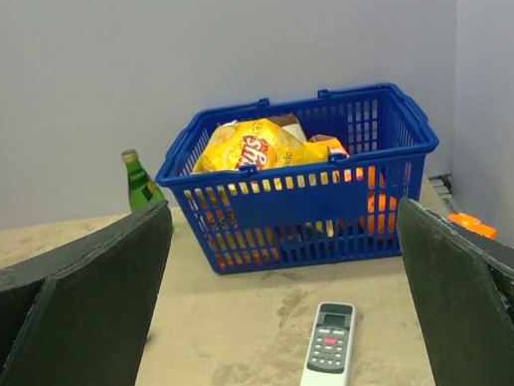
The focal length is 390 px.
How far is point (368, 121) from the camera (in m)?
0.776
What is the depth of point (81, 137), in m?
0.816
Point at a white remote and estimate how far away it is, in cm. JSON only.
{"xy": [325, 373], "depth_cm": 45.3}
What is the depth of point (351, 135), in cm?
78.8
